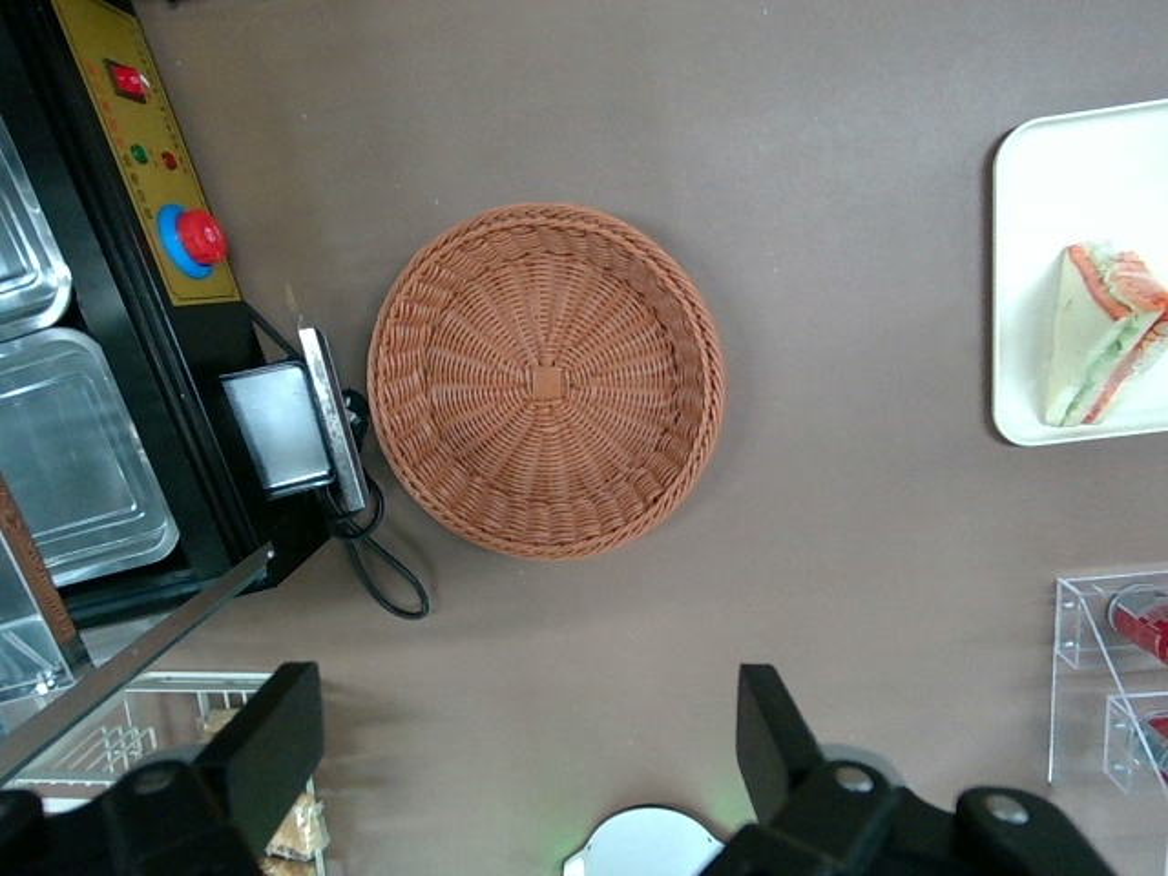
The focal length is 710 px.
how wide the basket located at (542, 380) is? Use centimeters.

roughly 28.8cm

